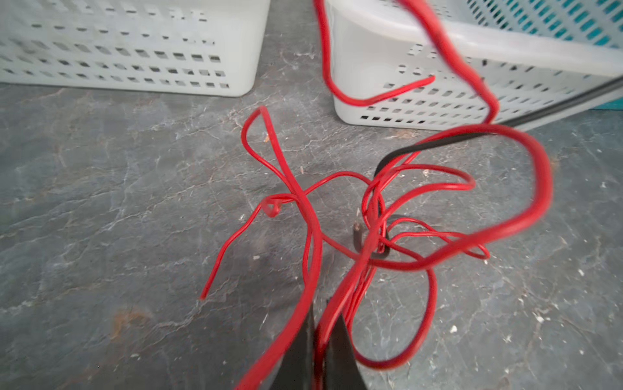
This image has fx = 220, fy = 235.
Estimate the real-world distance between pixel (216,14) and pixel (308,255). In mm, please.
139 millimeters.
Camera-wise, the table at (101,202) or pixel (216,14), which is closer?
Pixel (216,14).
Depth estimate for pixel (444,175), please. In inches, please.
7.7 inches.
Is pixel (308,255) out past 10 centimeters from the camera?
Yep.
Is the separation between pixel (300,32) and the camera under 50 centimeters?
Yep.
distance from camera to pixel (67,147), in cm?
15.0 centimeters.
